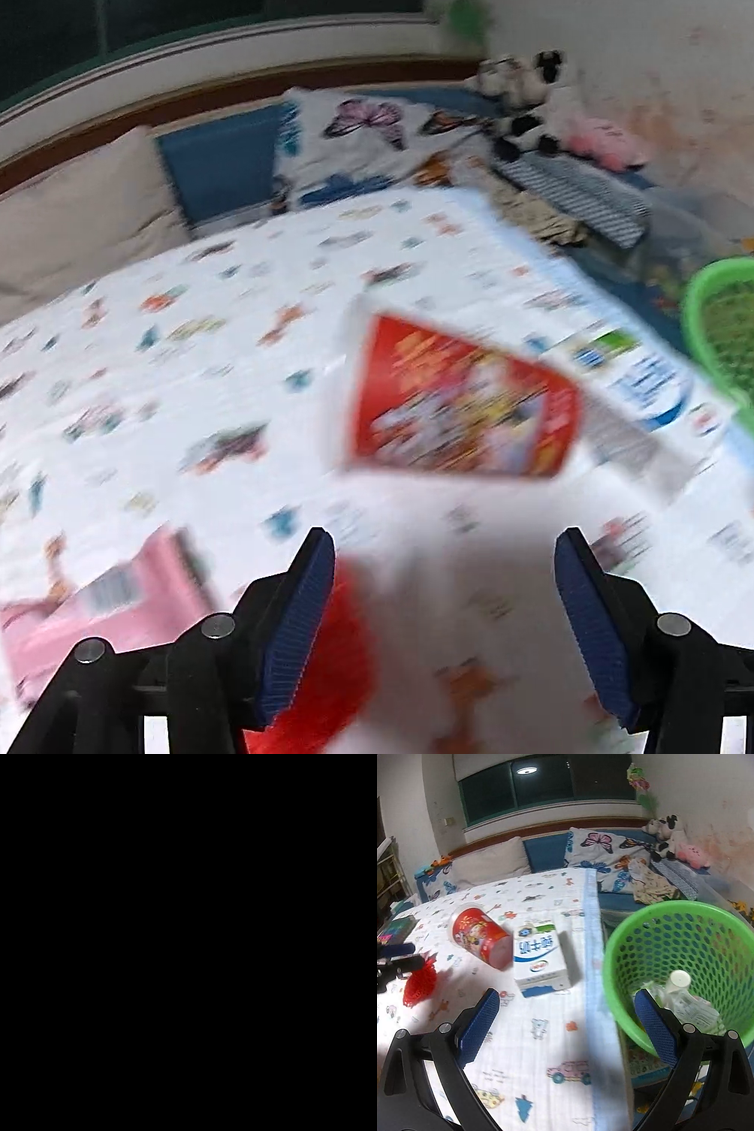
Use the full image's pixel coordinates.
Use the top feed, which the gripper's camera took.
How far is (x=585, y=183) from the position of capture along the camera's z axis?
3.331 feet

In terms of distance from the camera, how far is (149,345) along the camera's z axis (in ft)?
1.156

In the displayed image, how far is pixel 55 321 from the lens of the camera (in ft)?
1.335

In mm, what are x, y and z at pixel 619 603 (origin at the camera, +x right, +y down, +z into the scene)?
(47, 44, 74)

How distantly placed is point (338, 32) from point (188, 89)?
663 millimetres

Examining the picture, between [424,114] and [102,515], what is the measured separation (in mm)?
1208

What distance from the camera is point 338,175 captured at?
3.503 ft

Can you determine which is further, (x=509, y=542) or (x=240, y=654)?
(x=509, y=542)

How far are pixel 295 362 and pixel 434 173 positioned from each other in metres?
0.959

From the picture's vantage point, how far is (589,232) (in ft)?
3.357

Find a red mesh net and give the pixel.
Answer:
[311, 676]

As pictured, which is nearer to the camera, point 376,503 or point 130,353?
point 376,503

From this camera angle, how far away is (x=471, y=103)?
1208 mm

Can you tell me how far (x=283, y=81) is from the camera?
4.026 ft

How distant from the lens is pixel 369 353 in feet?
0.652

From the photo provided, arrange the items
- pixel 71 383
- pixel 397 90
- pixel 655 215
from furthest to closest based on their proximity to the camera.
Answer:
pixel 397 90 → pixel 655 215 → pixel 71 383

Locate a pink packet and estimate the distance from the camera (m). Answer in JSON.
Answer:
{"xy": [98, 608], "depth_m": 0.161}

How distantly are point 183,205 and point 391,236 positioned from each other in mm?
853

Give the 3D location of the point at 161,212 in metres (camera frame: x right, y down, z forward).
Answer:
(-0.526, -0.400, 0.978)

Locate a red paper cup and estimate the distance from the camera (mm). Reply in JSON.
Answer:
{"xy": [458, 401], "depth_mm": 197}
